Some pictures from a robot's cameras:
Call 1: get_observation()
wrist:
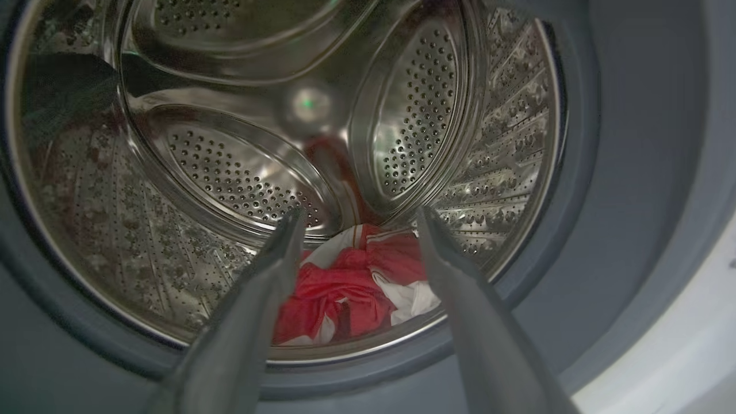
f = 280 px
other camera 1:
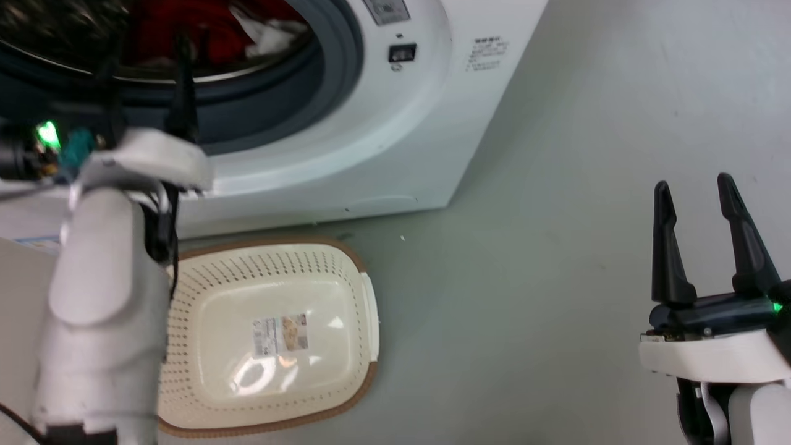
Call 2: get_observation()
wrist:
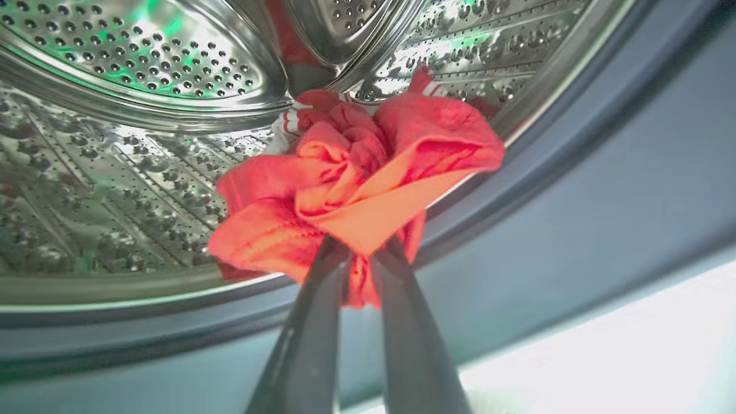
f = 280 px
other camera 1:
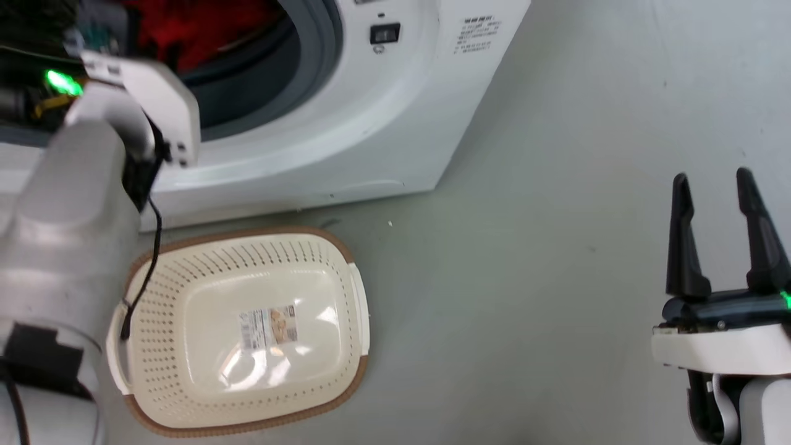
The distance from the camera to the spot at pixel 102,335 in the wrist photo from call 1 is six inches.
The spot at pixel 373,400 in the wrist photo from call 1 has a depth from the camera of nine inches.
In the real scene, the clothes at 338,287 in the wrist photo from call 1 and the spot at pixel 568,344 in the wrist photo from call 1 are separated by nine inches, point to point.
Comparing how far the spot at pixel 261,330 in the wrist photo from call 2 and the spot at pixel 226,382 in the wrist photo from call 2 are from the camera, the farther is the spot at pixel 261,330 in the wrist photo from call 2.
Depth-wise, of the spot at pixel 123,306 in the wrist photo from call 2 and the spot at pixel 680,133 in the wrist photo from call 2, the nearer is the spot at pixel 680,133 in the wrist photo from call 2.
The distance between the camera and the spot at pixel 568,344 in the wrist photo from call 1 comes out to seven inches.
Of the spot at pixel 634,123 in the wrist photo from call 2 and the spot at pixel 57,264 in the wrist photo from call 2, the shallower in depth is the spot at pixel 634,123 in the wrist photo from call 2.
